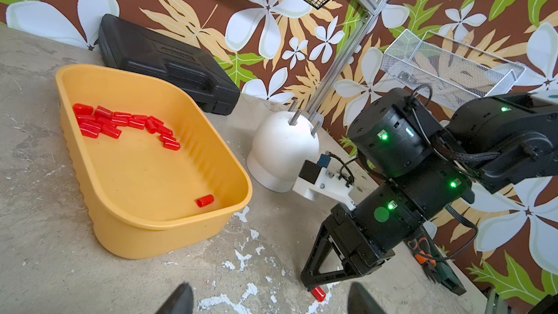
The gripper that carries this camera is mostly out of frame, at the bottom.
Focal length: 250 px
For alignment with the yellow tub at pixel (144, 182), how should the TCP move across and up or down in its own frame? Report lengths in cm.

15.6 cm to the left; 7.9 cm down.

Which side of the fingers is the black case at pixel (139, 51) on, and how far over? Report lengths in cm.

22.3 cm to the left.

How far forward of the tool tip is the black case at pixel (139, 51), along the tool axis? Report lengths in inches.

15.2 in.

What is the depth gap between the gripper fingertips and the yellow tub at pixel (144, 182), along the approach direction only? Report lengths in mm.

196 mm.

